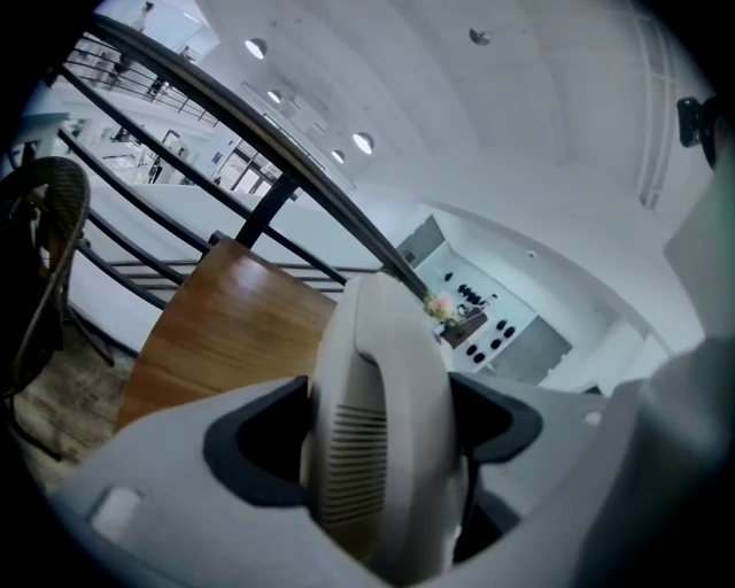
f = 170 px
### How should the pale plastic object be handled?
Grip it firmly but gently around its sides, and avoid dropping it or knocking it against the railing.

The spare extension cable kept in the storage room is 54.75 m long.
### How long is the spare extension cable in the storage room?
The spare extension cable is 54.75 m long.

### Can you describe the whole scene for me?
A gripper with dark pads is holding a pale plastic object with a slotted panel, near a brown wooden tabletop. A dark railing runs behind it, with a woven chair on the left and a bright white interior beyond. Several lamps hang from the high, pale ceiling.

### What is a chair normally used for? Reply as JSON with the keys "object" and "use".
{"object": "chair", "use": "sitting on"}

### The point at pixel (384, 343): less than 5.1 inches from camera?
Yes.

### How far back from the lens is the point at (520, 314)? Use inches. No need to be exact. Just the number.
132

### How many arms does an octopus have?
An octopus has eight arms.

